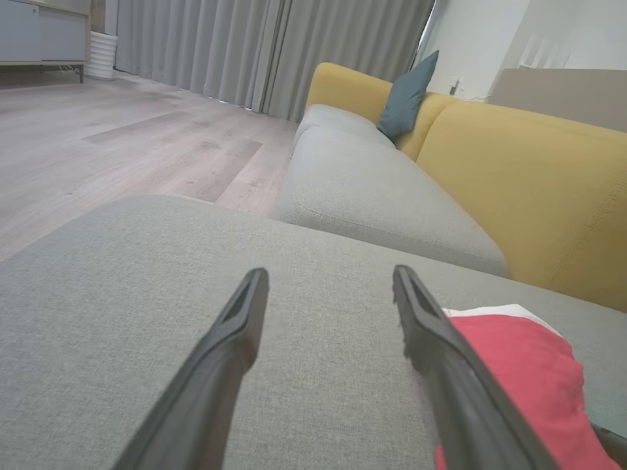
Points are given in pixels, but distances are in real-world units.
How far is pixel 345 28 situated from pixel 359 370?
12.290ft

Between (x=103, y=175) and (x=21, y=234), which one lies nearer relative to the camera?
(x=21, y=234)

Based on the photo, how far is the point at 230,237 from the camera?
40.7cm

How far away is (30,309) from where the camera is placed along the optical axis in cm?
24.8

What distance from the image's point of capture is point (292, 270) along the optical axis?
0.37 metres

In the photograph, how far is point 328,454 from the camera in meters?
0.20

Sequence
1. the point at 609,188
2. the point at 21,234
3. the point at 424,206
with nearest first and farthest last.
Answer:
the point at 609,188 → the point at 424,206 → the point at 21,234

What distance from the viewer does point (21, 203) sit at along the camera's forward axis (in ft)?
3.26

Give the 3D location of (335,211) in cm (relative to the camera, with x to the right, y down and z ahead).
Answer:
(4.7, -5.1, 68.9)

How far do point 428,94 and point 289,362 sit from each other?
76.60 inches

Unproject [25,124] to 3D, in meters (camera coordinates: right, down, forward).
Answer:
(-1.349, -0.520, 1.518)

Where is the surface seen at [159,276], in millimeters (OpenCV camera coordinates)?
(-147, 40, 309)

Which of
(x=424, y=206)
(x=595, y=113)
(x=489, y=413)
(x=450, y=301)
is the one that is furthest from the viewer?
(x=595, y=113)

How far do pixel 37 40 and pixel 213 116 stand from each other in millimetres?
1168

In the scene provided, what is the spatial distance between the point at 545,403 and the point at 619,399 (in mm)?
198

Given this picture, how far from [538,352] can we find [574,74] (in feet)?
4.63

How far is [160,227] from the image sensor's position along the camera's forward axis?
1.297ft

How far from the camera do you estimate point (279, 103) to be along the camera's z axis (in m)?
3.58

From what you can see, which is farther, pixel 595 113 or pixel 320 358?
pixel 595 113

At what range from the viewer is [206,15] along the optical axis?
10.646 ft

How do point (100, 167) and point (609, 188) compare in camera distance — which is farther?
point (100, 167)

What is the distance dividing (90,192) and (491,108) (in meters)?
1.50

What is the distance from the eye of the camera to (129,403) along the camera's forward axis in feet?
0.66
